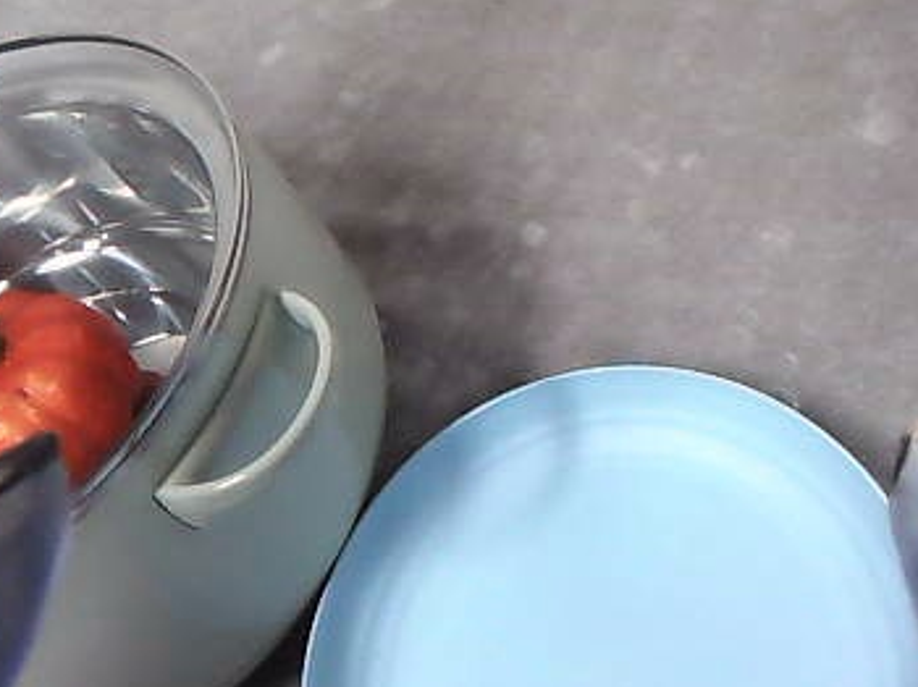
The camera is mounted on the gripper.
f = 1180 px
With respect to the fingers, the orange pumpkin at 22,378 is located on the left.
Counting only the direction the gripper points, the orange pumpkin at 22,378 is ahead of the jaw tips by 24 centimetres.
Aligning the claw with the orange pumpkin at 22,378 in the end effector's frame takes 16 centimetres left and 12 centimetres down.
